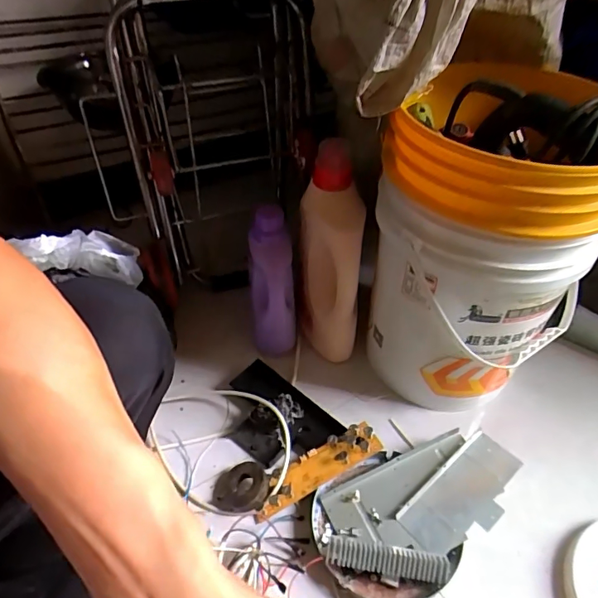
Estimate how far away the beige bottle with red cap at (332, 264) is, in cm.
76.8
